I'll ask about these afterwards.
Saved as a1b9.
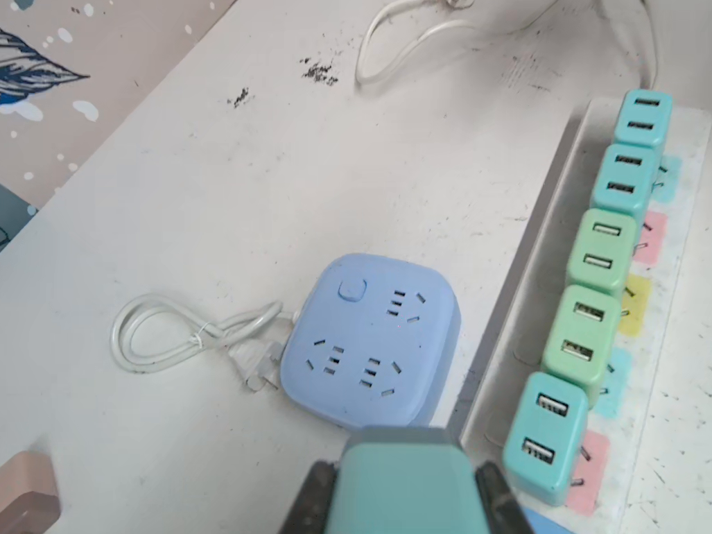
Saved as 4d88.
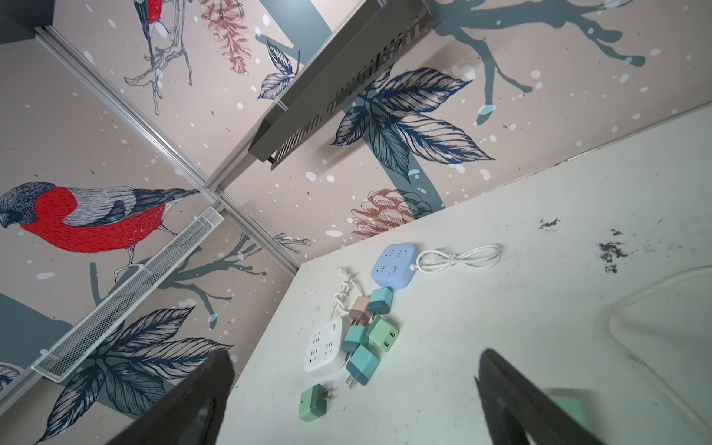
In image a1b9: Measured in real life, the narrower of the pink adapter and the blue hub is the pink adapter.
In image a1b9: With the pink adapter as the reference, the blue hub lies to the right in the picture.
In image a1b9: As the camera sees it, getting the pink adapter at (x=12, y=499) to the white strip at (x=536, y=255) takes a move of 32.5 centimetres to the right, 14.3 centimetres up and 0.9 centimetres back.
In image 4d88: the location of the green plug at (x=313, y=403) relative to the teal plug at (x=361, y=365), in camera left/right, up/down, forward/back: 8.4 centimetres to the left, 6.8 centimetres down and 1.0 centimetres forward
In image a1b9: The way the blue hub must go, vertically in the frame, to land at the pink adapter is down.
